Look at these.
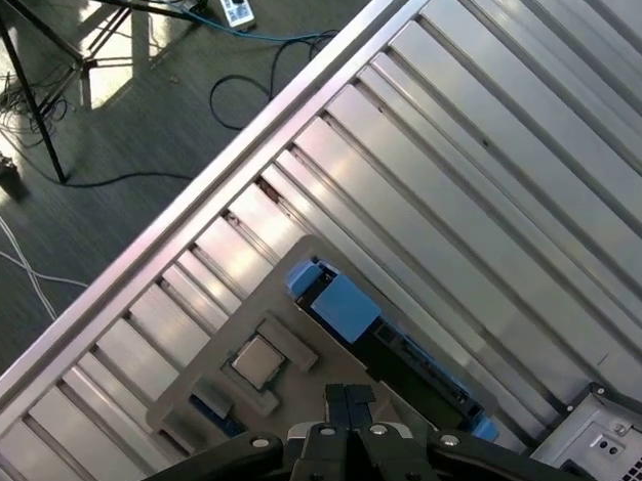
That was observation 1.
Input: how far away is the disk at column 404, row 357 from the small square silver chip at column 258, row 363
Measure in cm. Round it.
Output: 17cm.
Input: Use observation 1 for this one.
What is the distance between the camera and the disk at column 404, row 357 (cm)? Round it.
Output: 19cm.
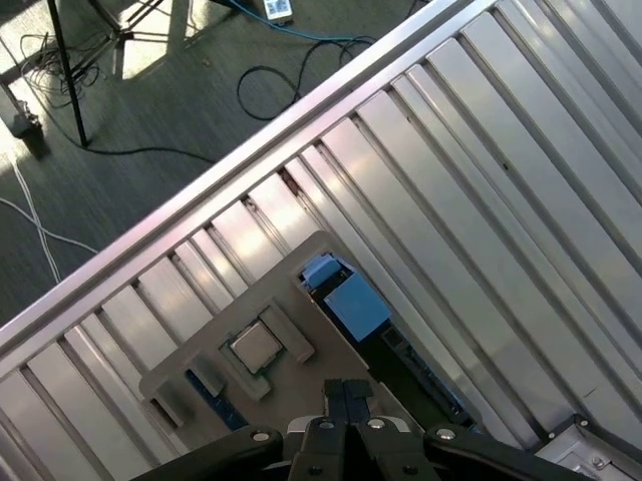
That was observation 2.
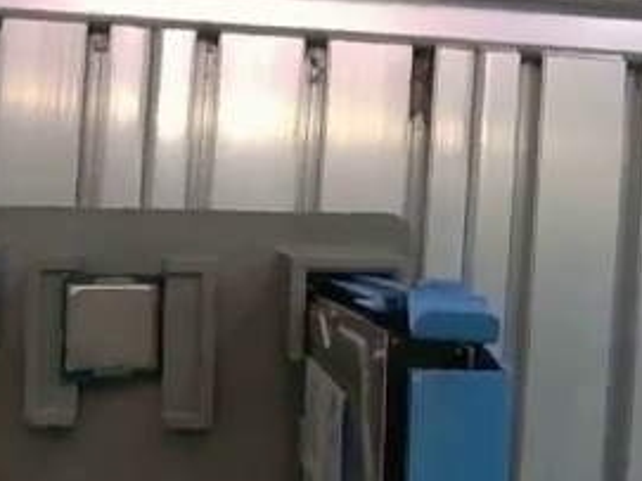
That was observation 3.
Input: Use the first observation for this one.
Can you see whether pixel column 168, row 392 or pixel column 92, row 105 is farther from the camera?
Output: Pixel column 92, row 105.
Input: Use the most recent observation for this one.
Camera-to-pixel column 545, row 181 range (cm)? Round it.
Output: 36cm.
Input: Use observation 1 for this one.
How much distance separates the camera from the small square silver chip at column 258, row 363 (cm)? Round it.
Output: 32cm.
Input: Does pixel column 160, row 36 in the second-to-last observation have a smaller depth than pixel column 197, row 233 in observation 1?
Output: No.
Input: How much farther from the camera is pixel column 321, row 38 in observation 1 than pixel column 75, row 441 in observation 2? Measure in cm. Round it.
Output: 88cm.
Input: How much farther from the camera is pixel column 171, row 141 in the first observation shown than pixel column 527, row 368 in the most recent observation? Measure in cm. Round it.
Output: 84cm.
